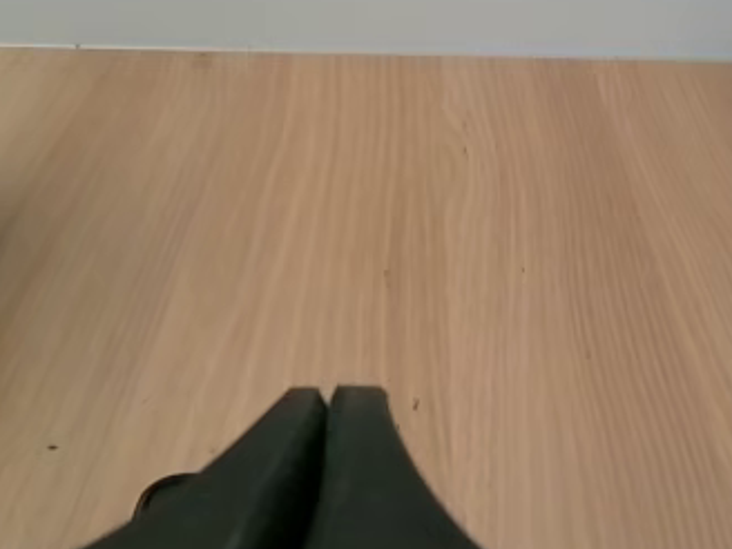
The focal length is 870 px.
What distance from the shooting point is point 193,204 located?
36.7 cm

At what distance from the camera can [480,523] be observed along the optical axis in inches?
9.78

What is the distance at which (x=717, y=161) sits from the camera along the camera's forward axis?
383 millimetres

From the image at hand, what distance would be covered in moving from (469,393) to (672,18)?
10.78 inches

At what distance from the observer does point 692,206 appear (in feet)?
1.18

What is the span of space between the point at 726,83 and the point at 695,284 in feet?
0.56

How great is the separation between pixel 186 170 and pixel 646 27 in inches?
10.07

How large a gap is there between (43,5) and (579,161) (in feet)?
0.97

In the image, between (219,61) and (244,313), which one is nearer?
(244,313)

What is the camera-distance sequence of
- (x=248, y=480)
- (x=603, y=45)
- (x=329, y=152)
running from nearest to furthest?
1. (x=248, y=480)
2. (x=329, y=152)
3. (x=603, y=45)

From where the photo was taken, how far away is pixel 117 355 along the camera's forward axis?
30.2 cm

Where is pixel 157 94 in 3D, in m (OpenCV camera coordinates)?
(-0.105, -0.091, 0.438)

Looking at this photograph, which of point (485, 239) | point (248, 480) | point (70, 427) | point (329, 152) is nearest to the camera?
point (248, 480)

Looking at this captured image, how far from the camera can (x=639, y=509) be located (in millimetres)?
250

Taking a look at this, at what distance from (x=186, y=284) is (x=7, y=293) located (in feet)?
0.21

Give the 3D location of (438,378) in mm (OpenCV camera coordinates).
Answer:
(24, 34, 290)

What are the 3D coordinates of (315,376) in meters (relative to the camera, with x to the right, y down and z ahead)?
(-0.016, 0.033, 0.292)

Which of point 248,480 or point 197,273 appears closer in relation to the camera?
point 248,480

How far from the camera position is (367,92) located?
43.7 centimetres

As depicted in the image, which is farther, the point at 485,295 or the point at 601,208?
the point at 601,208

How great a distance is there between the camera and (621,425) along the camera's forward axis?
0.895 feet

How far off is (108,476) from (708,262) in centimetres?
22.8

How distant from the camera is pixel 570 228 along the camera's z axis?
34.8 centimetres
